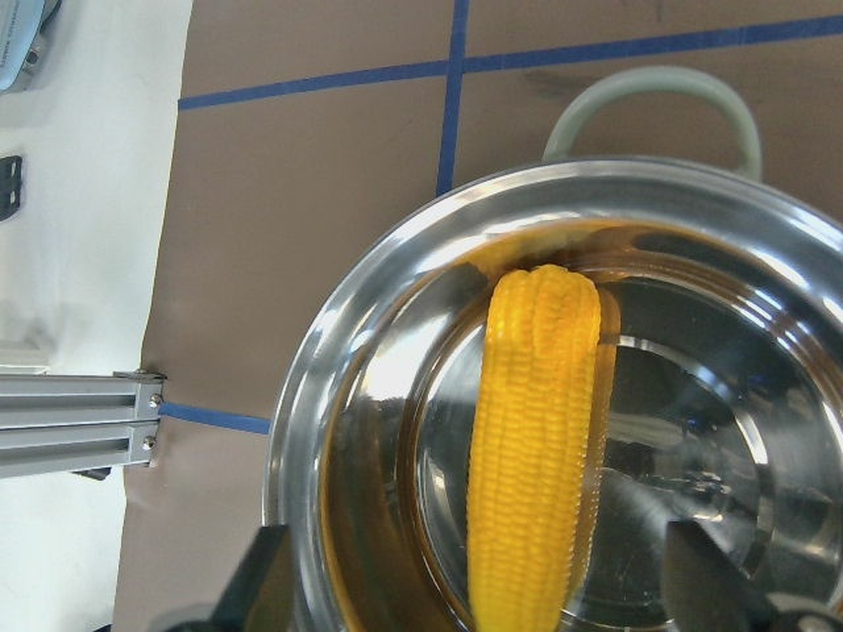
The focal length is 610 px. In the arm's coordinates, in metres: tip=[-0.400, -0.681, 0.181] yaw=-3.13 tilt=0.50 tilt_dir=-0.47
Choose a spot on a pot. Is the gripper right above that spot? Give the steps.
Pot: pixel (744, 356)
Spot straight below the gripper: (554, 488)
Error right in the picture ~ 0.071 m
Error up in the picture ~ 0.051 m
Picture right, in the arm's axes = (cos(yaw), sin(yaw)) = (cos(-3.13), sin(-3.13)) = (-1.000, -0.012)
Picture up, in the arm's axes = (-sin(yaw), cos(yaw)) = (0.012, -1.000)
Move = error right * picture right + error up * picture up = 0.071 * (-1.000, -0.012) + 0.051 * (0.012, -1.000) = (-0.070, -0.052) m
Target = tip + move = (-0.400, -0.681) + (-0.070, -0.052) = (-0.470, -0.733) m
Length of the move = sqrt((-0.070)**2 + (-0.052)**2) = 0.087 m
Lined up (within 0.02 m)? 0.087 >= 0.02, so no
